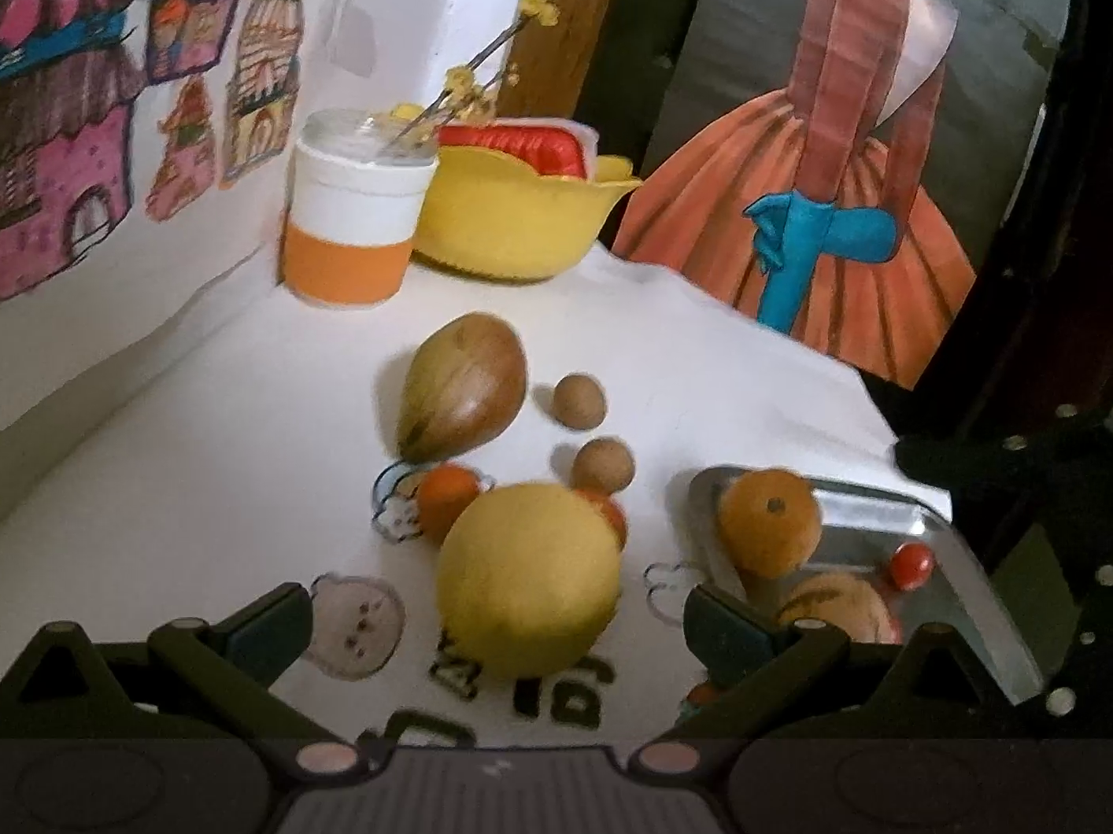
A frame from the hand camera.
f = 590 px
Q1. Is the small orange fruit near 446,489 to the left or right of the shiny metal tray near 867,521 in the image?
A1. Left.

Q2. Does the large smooth yellow lemon-like fruit near 530,560 measure wider than 4 cm? (yes/no)
A2. Yes.

Q3. i need to know: does the yellow plastic bowl near 494,219 go farther from the camera or closer to the camera when it's moved to the large smooth yellow lemon-like fruit near 530,560?
A3. Closer.

Q4. In terms of distance from the camera, is the shiny metal tray near 867,521 closer or farther than the large smooth yellow lemon-like fruit near 530,560?
A4. Farther.

Q5. relative to the shiny metal tray near 867,521, is the yellow plastic bowl near 494,219 down or up in the photo
A5. Up.

Q6. Seen in the photo, is the yellow plastic bowl near 494,219 positioned left or right of the shiny metal tray near 867,521?
A6. Left.

Q7. For a robot that picked up the shiny metal tray near 867,521, which way would it carry it to reach the large smooth yellow lemon-like fruit near 530,560, left or right in the frame?
A7. Left.

Q8. Quick one: is the yellow plastic bowl near 494,219 farther from the lens than the small orange fruit near 446,489, or closer?
A8. Farther.

